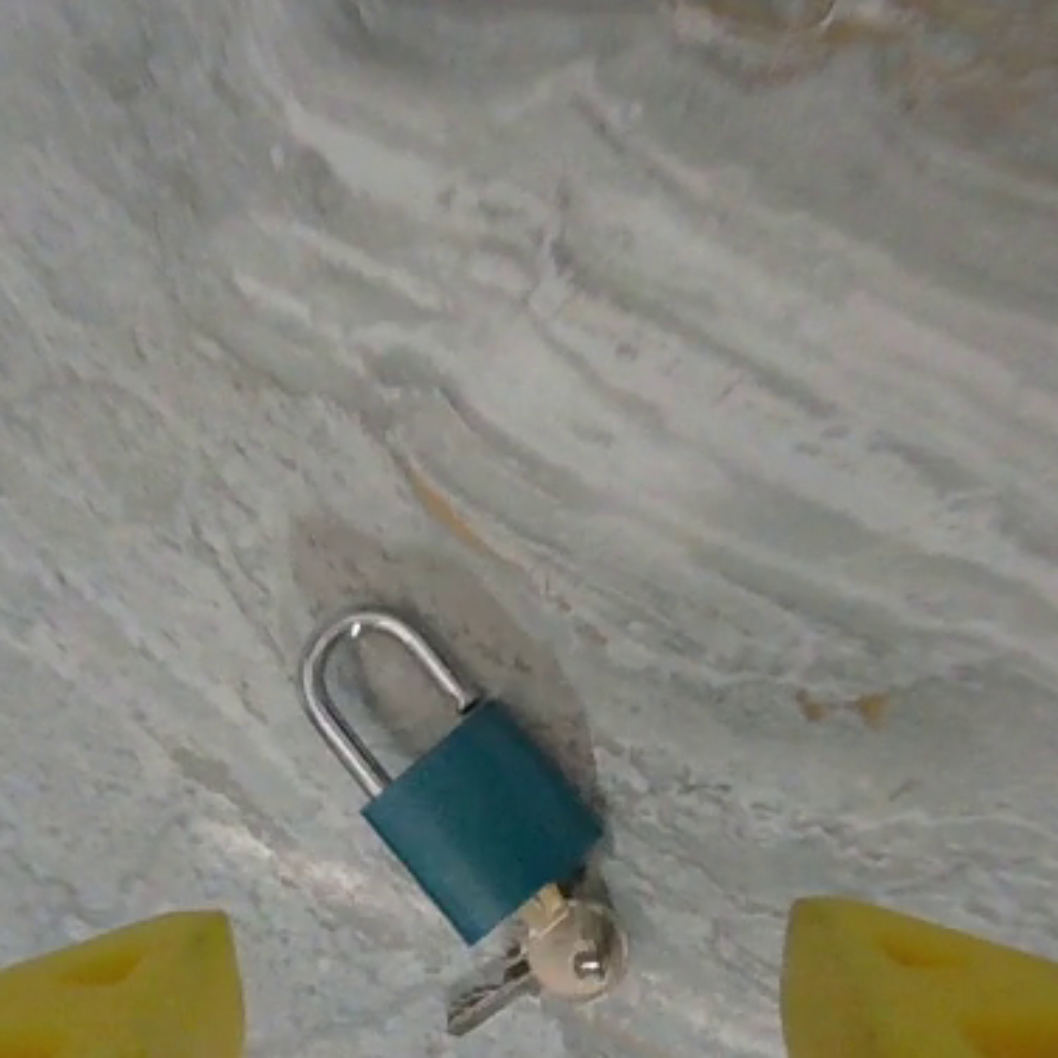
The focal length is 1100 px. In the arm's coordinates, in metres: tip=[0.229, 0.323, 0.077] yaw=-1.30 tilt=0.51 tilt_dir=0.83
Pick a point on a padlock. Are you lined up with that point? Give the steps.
Padlock: at (482, 823)
Where the gripper would land: (637, 792)
Error right in the image ≈ -0.019 m
Error up in the image ≈ -0.002 m
Image right, in the arm's axes = (cos(yaw), sin(yaw)) = (cos(-1.30), sin(-1.30)) = (0.267, -0.964)
Image up, in the arm's axes = (-sin(yaw), cos(yaw)) = (0.964, 0.267)
Move = error right * image right + error up * image up = -0.019 * (0.267, -0.964) + (-0.002) * (0.964, 0.267) = (-0.007, 0.018) m
Goal = tip + move = (0.229, 0.323) + (-0.007, 0.018) = (0.222, 0.341) m
Length of the move = sqrt((-0.007)^2 + 0.018^2) = 0.019 m
Lined up (within 0.02 m)? 0.019 < 0.02, so yes
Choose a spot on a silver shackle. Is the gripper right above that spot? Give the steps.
Silver shackle: at (350, 687)
Where the gripper would land: (637, 792)
Error right in the image ≈ -0.043 m
Error up in the image ≈ 0.014 m
Image right, in the arm's axes = (cos(yaw), sin(yaw)) = (cos(-1.30), sin(-1.30)) = (0.267, -0.964)
Image up, in the arm's axes = (-sin(yaw), cos(yaw)) = (0.964, 0.267)
Move = error right * image right + error up * image up = -0.043 * (0.267, -0.964) + 0.014 * (0.964, 0.267) = (0.002, 0.045) m
Goal = tip + move = (0.229, 0.323) + (0.002, 0.045) = (0.231, 0.368) m
Length of the move = sqrt(0.002^2 + 0.045^2) = 0.045 m
Lined up (within 0.02 m)? 0.045 >= 0.02, so no
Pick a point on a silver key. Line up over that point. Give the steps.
Silver key: at (569, 946)
Where the gripper would land: (637, 792)
Error right in the image ≈ -0.009 m
Error up in the image ≈ -0.022 m
Image right, in the arm's axes = (cos(yaw), sin(yaw)) = (cos(-1.30), sin(-1.30)) = (0.267, -0.964)
Image up, in the arm's axes = (-sin(yaw), cos(yaw)) = (0.964, 0.267)
Move = error right * image right + error up * image up = -0.009 * (0.267, -0.964) + (-0.022) * (0.964, 0.267) = (-0.024, 0.003) m
Goal = tip + move = (0.229, 0.323) + (-0.024, 0.003) = (0.205, 0.326) m
Length of the move = sqrt((-0.024)^2 + 0.003^2) = 0.024 m
Already lined up (within 0.02 m)? 0.024 >= 0.02, so no
